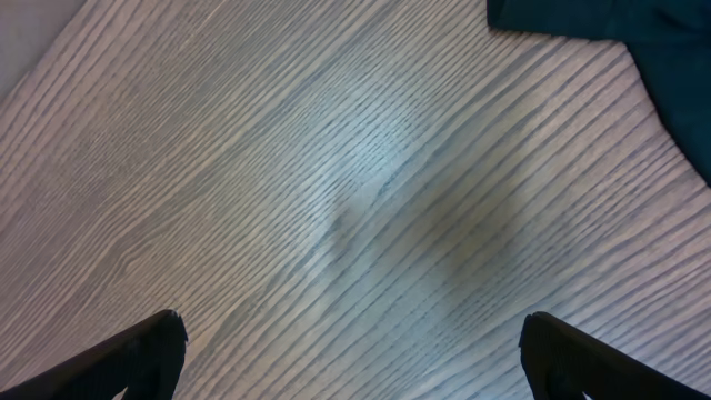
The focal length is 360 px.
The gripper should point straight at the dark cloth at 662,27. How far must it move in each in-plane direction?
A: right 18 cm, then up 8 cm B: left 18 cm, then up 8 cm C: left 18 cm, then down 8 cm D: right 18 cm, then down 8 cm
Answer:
A
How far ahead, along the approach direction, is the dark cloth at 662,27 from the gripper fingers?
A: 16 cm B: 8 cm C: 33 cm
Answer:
A
